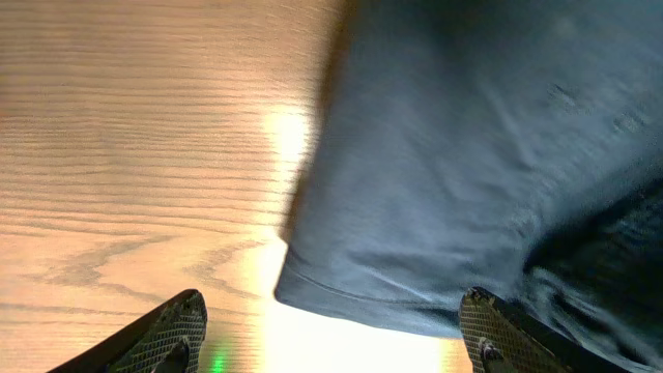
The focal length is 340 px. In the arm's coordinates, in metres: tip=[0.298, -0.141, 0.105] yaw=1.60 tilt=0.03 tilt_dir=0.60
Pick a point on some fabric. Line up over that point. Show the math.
Fabric: at (487, 170)
Spot straight below the gripper: (329, 155)
Gap right in the image ≈ 0.094 m
Gap up in the image ≈ -0.009 m
Image right, in the arm's axes = (cos(yaw), sin(yaw)) = (cos(1.60), sin(1.60)) = (-0.029, 1.000)
Image up, in the arm's axes = (-sin(yaw), cos(yaw)) = (-1.000, -0.029)
Move = gap right * image right + gap up * image up = 0.094 * (-0.029, 1.000) + (-0.009) * (-1.000, -0.029) = (0.006, 0.094) m
Target = tip + move = (0.298, -0.141) + (0.006, 0.094) = (0.304, -0.047) m
Length of the move = sqrt(0.006^2 + 0.094^2) = 0.094 m
Lined up before the move (within 0.02 m)? 0.094 >= 0.02, so no
